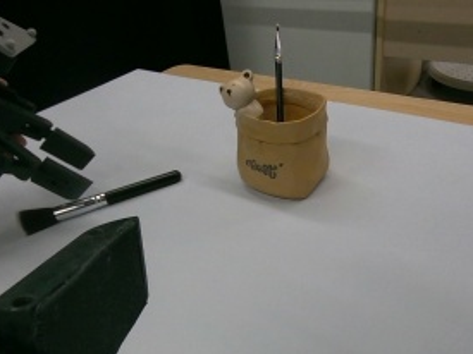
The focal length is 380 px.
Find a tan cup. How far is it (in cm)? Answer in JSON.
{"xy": [282, 160], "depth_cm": 30.6}
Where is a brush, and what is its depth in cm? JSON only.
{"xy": [40, 219], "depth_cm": 33.3}
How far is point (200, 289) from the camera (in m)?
0.264
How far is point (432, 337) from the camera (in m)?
0.218
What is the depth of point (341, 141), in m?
0.407
